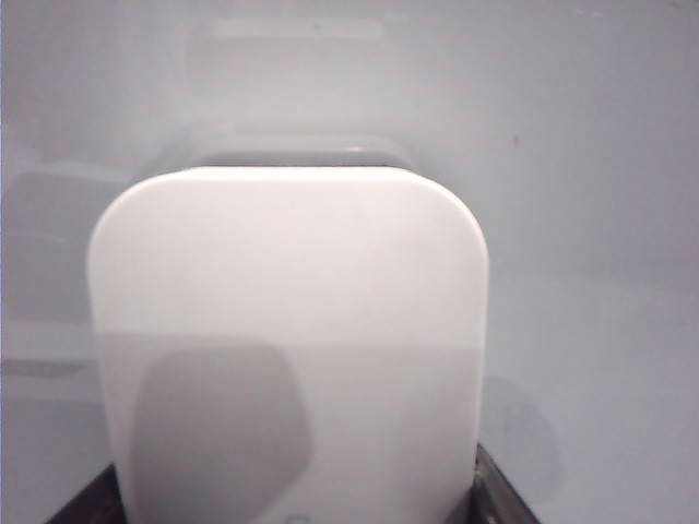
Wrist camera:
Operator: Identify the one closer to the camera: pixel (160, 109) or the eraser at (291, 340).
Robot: eraser at (291, 340)
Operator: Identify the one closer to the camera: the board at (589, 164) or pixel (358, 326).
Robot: pixel (358, 326)
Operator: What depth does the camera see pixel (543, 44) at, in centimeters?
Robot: 9.7
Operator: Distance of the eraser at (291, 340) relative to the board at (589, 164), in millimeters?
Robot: 73
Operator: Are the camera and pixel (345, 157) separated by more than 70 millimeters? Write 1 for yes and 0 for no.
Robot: 1
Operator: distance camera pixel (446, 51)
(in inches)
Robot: 3.8
